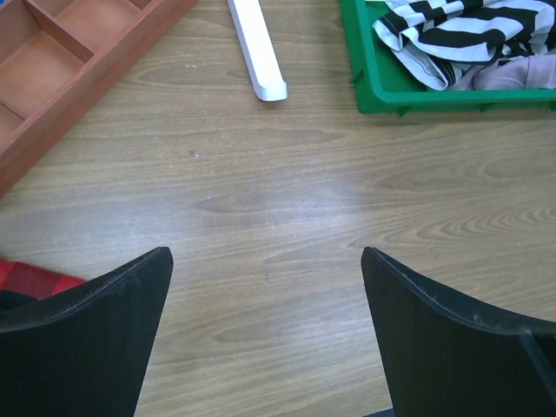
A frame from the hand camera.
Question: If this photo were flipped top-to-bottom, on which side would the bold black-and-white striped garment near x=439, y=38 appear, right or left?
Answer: right

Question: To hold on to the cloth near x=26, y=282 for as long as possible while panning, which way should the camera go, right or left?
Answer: left

